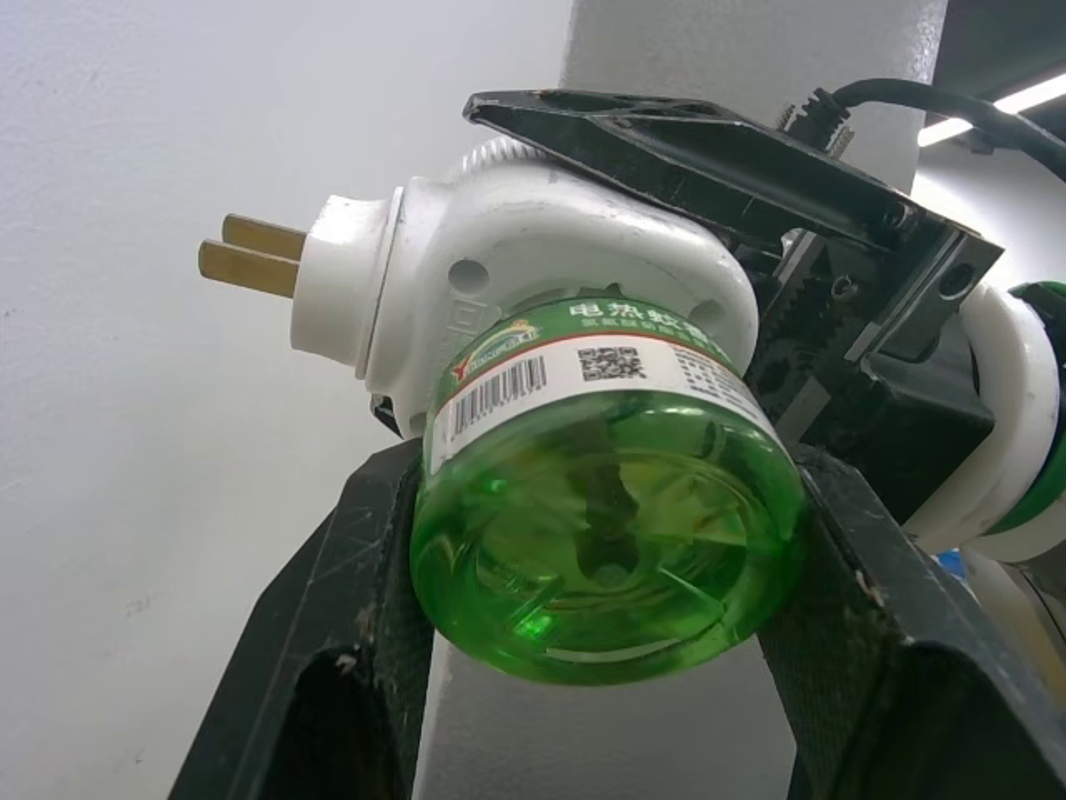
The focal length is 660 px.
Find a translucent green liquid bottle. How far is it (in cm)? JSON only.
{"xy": [612, 495], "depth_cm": 6.7}
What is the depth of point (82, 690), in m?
0.25
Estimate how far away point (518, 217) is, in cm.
8.5
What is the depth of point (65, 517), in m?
0.23
